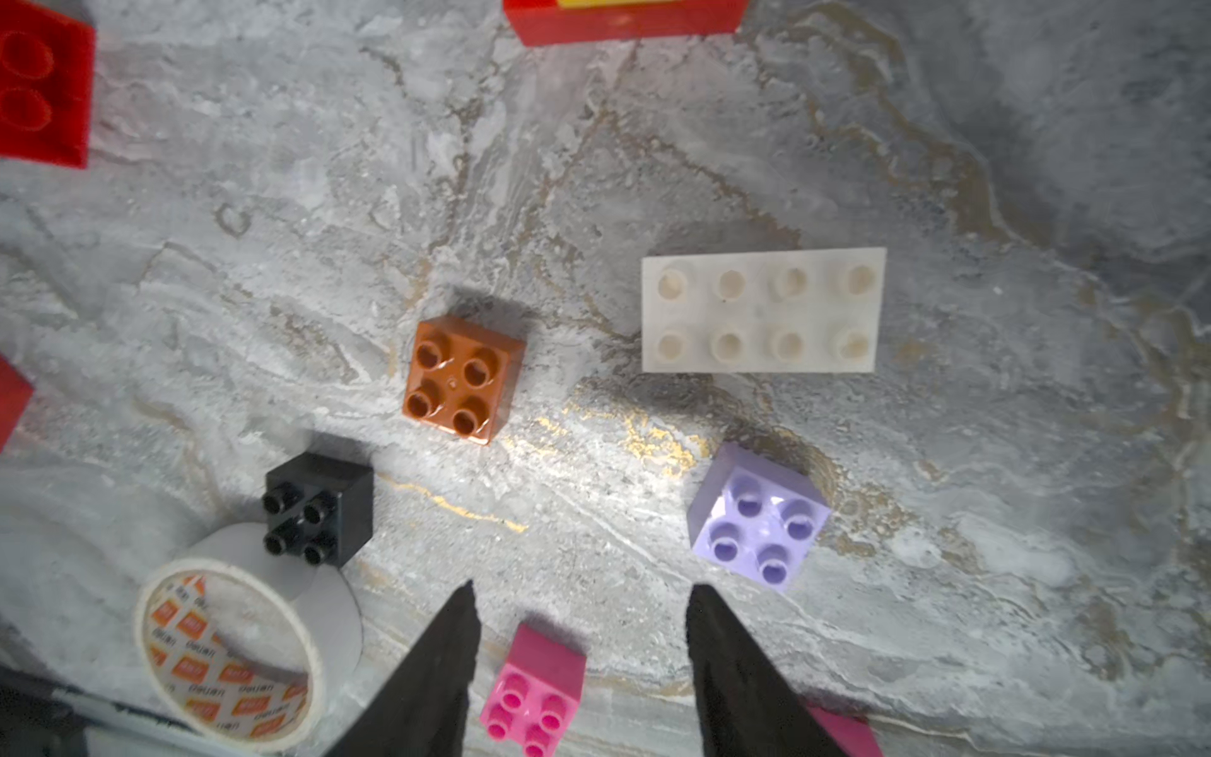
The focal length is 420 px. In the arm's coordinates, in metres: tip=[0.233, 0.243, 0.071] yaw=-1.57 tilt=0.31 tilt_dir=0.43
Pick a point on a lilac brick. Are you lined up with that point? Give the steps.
Lilac brick: at (759, 511)
Spot straight below the gripper: (612, 483)
Error right in the picture ≈ 0.047 m
Error up in the picture ≈ 0.004 m
Picture right, in the arm's axes = (cos(yaw), sin(yaw)) = (cos(-1.57), sin(-1.57)) = (0.001, -1.000)
Picture up, in the arm's axes = (-sin(yaw), cos(yaw)) = (1.000, 0.001)
Move = error right * picture right + error up * picture up = 0.047 * (0.001, -1.000) + 0.004 * (1.000, 0.001) = (0.004, -0.047) m
New position = tip + move = (0.233, 0.243) + (0.004, -0.047) = (0.237, 0.196) m
Distance to move = sqrt(0.004^2 + (-0.047)^2) = 0.047 m
Lined up (within 0.02 m)? 0.047 >= 0.02, so no
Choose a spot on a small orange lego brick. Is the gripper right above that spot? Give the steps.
Small orange lego brick: at (464, 358)
Spot straight below the gripper: (612, 483)
Error right in the picture ≈ -0.046 m
Error up in the picture ≈ 0.045 m
Picture right, in the arm's axes = (cos(yaw), sin(yaw)) = (cos(-1.57), sin(-1.57)) = (0.001, -1.000)
Picture up, in the arm's axes = (-sin(yaw), cos(yaw)) = (1.000, 0.001)
Move = error right * picture right + error up * picture up = -0.046 * (0.001, -1.000) + 0.045 * (1.000, 0.001) = (0.045, 0.046) m
New position = tip + move = (0.233, 0.243) + (0.045, 0.046) = (0.278, 0.289) m
Distance to move = sqrt(0.045^2 + 0.046^2) = 0.064 m
Lined up (within 0.02 m)? 0.064 >= 0.02, so no
